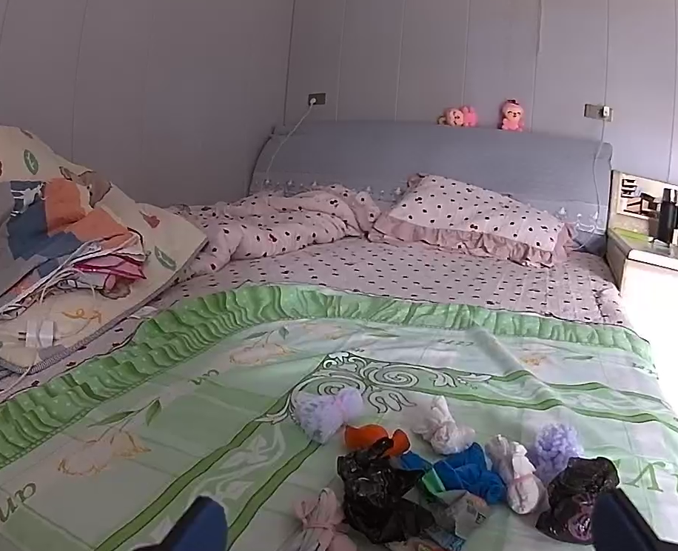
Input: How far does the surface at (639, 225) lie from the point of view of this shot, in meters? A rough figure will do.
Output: 1.86 m
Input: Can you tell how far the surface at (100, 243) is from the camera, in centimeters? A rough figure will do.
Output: 95 cm
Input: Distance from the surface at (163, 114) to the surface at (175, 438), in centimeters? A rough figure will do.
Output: 200 cm
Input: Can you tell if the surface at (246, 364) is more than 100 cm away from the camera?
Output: no
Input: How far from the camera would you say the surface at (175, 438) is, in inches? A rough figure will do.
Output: 19 in
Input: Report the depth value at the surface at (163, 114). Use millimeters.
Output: 2077 mm
